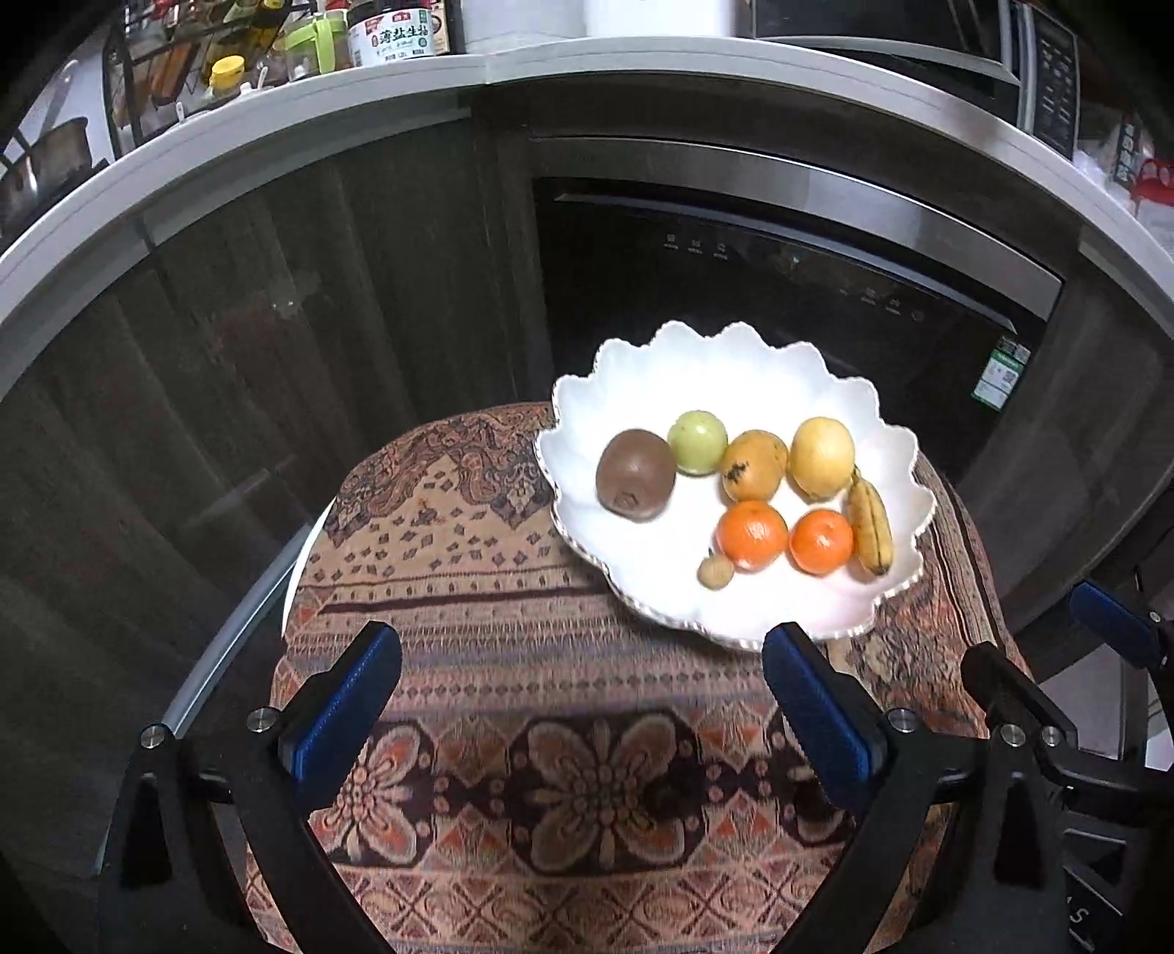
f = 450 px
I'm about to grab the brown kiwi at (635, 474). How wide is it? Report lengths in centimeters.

5.5 centimeters

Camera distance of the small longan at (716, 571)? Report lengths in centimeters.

27.9 centimeters

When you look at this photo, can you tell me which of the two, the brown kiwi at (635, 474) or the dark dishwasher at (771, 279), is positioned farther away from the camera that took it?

the dark dishwasher

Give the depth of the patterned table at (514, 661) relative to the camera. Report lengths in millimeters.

269 millimeters

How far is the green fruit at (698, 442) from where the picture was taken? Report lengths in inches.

12.6 inches

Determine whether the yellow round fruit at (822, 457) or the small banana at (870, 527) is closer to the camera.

the small banana

